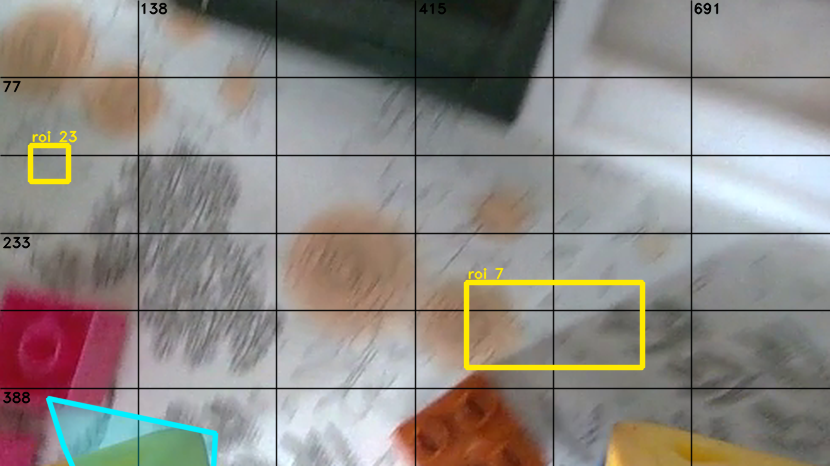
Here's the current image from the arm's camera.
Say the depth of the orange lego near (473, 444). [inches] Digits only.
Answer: 7.1
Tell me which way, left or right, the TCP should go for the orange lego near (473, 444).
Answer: right
